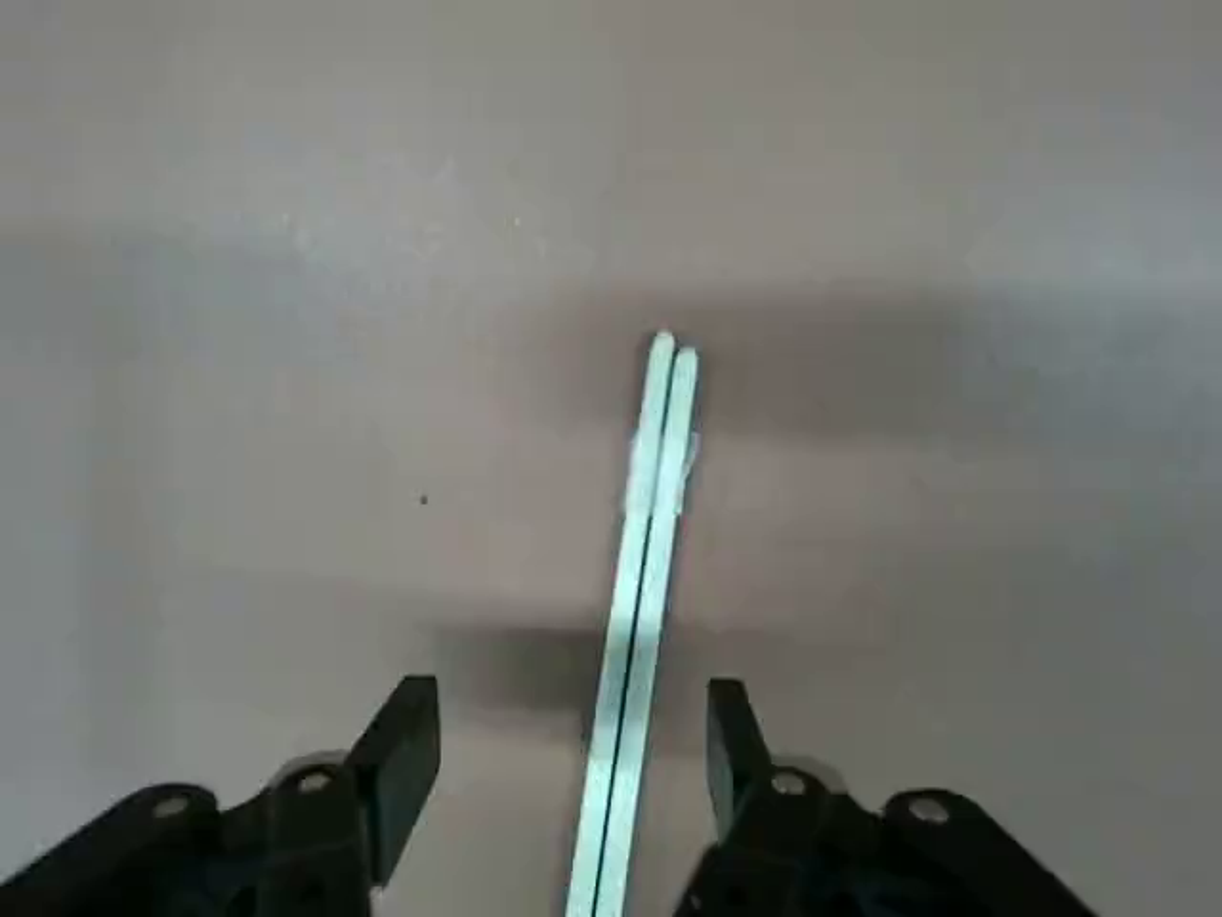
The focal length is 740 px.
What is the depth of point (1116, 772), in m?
0.18
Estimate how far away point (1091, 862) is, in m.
0.18
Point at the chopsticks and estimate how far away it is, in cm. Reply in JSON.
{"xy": [640, 614], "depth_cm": 17.8}
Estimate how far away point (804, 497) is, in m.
0.17
